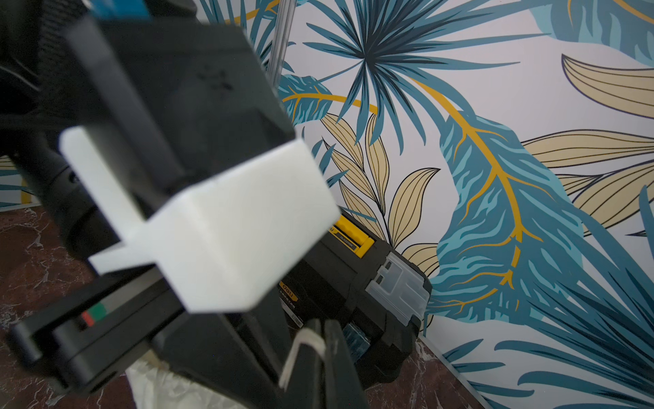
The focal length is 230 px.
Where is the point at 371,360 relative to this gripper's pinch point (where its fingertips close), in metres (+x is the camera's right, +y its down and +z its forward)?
(0.080, 0.188, 0.275)

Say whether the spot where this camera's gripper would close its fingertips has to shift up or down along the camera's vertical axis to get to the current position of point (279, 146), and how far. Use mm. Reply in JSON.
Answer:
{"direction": "up", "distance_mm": 61}

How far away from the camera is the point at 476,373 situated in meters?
0.54

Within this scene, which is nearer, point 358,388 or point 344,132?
point 358,388

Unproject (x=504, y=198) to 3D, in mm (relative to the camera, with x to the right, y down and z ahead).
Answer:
(354, -5, 444)

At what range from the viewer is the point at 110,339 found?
0.237 ft

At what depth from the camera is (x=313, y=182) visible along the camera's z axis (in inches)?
1.93

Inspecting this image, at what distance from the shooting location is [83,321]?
7.3 cm

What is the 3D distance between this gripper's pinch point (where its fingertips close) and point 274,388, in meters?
0.03

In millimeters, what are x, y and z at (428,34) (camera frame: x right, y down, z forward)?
(221, -319, 472)

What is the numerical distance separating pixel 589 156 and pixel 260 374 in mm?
543

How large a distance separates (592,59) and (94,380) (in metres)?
0.60

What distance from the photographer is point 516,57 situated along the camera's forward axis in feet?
1.30

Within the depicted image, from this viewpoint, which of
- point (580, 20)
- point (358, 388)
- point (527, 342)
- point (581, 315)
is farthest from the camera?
point (527, 342)

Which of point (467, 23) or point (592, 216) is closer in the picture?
point (592, 216)

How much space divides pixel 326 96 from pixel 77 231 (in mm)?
646

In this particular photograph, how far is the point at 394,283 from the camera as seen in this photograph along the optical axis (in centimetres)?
42.1

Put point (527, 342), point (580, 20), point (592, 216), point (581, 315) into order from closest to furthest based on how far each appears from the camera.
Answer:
point (580, 20) < point (592, 216) < point (581, 315) < point (527, 342)

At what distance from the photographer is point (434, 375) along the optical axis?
0.52 m

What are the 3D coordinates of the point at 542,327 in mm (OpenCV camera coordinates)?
(428, 227, 443)

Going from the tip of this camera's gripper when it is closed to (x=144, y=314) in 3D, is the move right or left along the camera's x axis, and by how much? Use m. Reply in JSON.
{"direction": "left", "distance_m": 0.062}

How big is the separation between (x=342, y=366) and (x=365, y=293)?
33.8 centimetres

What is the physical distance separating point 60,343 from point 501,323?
0.65 metres

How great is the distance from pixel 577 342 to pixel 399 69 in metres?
0.60

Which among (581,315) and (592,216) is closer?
(592,216)

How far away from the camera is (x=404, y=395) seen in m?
0.46

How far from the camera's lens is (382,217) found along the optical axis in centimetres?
62.2
